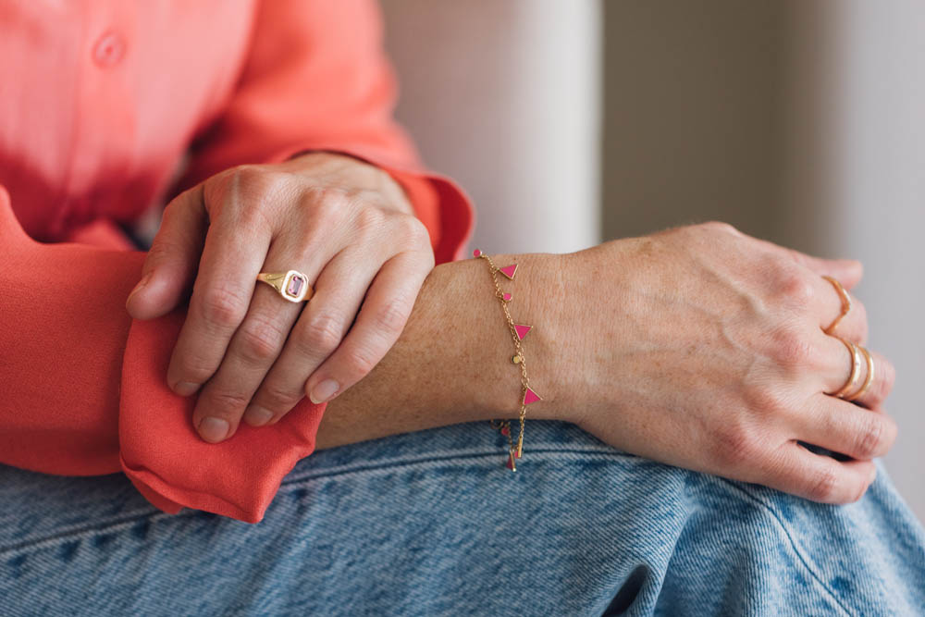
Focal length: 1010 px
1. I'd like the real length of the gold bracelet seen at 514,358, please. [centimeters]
Approximately 6.4 cm.
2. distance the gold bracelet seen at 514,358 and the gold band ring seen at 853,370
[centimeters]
I'd say 11.3 cm.
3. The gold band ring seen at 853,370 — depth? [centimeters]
Its depth is about 33.0 cm.
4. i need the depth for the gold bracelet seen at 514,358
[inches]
Looks like 12.4 in.
